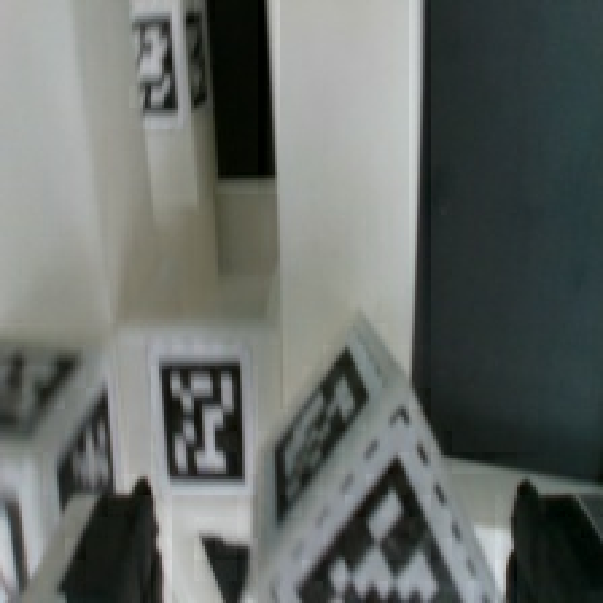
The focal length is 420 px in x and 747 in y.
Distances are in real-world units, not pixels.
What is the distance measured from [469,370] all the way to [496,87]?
2.92 inches

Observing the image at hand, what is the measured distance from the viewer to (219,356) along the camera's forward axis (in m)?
0.10

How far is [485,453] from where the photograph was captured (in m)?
0.21

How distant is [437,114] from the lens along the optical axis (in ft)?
0.60

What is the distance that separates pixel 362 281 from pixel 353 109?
0.02m

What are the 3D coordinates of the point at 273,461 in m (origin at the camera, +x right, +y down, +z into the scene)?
(-0.006, 0.018, 0.083)

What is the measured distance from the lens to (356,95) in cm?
8.4

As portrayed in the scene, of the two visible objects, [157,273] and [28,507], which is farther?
[157,273]

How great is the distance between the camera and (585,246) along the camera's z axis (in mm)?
192

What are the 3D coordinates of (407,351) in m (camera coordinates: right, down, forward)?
(0.023, 0.007, 0.094)

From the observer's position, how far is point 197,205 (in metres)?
0.16

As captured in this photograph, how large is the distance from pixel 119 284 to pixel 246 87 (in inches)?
3.92

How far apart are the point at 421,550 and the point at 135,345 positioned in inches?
2.66

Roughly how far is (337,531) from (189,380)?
5.0cm

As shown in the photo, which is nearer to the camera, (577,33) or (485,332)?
(577,33)

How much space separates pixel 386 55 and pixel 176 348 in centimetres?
5.9

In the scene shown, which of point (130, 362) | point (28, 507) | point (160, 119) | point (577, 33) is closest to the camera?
point (28, 507)

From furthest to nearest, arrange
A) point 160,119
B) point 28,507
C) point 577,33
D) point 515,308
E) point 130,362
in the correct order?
1. point 515,308
2. point 577,33
3. point 160,119
4. point 130,362
5. point 28,507

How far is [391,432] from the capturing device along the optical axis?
6.1 centimetres

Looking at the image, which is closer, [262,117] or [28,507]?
[28,507]

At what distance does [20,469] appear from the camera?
0.228ft

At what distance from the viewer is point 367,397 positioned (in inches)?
2.68

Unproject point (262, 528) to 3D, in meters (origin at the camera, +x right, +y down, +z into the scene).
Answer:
(-0.007, 0.022, 0.071)
